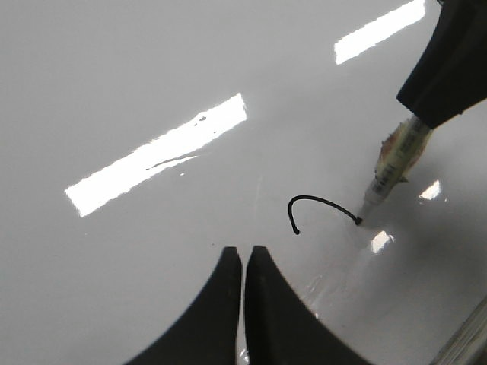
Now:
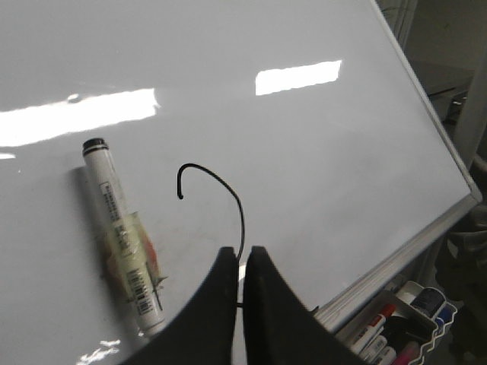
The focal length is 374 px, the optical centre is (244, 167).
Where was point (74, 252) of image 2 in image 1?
hidden
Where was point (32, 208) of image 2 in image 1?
[178, 284]
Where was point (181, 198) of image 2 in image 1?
[298, 231]
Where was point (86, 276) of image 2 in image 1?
hidden
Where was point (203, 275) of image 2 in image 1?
[341, 306]
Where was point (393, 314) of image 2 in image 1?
out of view
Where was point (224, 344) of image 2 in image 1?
on the gripper
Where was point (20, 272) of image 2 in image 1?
hidden
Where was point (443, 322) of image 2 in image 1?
out of view
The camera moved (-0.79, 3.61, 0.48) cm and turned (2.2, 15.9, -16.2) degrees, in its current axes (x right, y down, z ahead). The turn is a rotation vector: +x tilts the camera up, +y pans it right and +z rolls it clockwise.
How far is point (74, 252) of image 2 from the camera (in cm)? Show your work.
In image 1: hidden, so can't triangulate
Estimated depth ≈ 21.0 cm
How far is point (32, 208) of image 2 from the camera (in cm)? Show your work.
In image 1: (178, 284)
Lens distortion: small
With the camera's turn undone = (178, 284) rotated by (-2.2, -15.9, 16.2) degrees = (24, 272)
Shift in y = 272 - 208 = 64 px
Pixels from centre = 272 - 167 = 105 px
Depth = (focal length × move down - pixels from centre × move ahead) / shift = (374 × 3.61 - 105 × 0.48) / 64 = (1350.14 - 50.4) / 64 = 1299.74 / 64 = 20.3 cm
